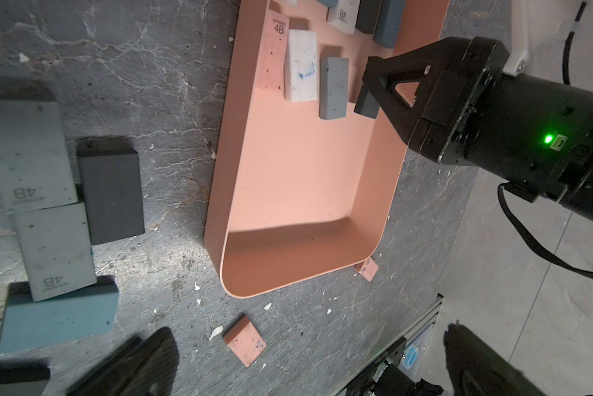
Q: Dragging both straight at the camera, does the dark grey eraser seen at [19, 127] reach it before the pink eraser seen at [276, 21]?
A: Yes
Q: Once the image is turned upside down by a half-turn rotation, is the pink eraser seen at [276, 21] on the left or right of the blue eraser seen at [76, 315]?
A: Left
Q: Sweeping a sheet leftward across the whole view, which ends up covered first: the dark grey eraser seen at [19, 127] or the pink eraser seen at [276, 21]?
A: The pink eraser
Q: Relative to the dark grey eraser seen at [19, 127], does the pink eraser seen at [276, 21] belong to the foreground or the background of the shot?
A: The background
Q: If you swept your gaze across the photo from one side edge to the other, which edge, left or right, should you start from to reach the dark grey eraser seen at [19, 127] as early as possible?
A: Left
Q: Scanning the image from right to left, would you reach the blue eraser seen at [76, 315] after or before the gripper?
A: After
